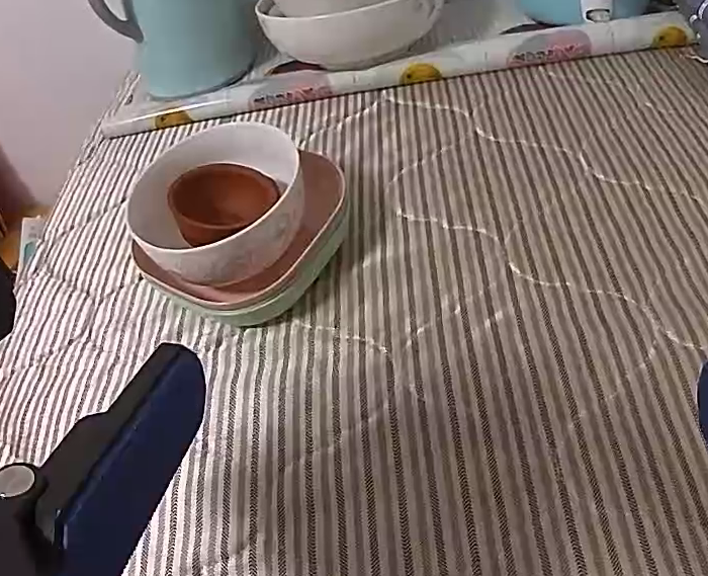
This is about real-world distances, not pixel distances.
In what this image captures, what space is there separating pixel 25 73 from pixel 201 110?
36.6 cm

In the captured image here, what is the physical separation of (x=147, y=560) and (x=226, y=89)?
43.1 centimetres

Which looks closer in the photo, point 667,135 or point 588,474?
point 588,474

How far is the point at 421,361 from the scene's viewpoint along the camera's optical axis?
0.360 meters

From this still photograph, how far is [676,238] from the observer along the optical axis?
1.226ft

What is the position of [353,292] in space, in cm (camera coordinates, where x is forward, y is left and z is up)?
(40.8, 0.0, -0.3)

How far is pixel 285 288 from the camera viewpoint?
1.253 feet

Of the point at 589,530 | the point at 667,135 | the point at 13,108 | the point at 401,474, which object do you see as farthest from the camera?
the point at 13,108

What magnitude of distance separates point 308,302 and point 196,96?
292mm

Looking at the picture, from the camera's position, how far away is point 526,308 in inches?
14.48

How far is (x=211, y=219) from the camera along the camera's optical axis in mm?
399

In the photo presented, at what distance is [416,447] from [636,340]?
0.139 metres

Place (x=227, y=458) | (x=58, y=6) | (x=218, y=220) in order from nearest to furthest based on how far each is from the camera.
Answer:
(x=227, y=458) < (x=218, y=220) < (x=58, y=6)

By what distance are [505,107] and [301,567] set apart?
397mm

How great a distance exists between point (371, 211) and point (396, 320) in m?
0.105

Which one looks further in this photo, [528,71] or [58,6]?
[58,6]

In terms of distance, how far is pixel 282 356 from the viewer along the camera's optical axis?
1.270ft

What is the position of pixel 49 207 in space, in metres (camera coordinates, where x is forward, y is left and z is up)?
(0.897, 0.486, 0.107)

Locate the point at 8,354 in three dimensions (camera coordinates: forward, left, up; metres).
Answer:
(0.433, 0.271, -0.062)

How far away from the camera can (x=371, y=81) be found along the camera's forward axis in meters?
0.551

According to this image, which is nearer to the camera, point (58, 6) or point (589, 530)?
point (589, 530)

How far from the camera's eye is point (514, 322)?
362 millimetres

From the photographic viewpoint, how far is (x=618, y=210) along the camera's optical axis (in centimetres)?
40.3
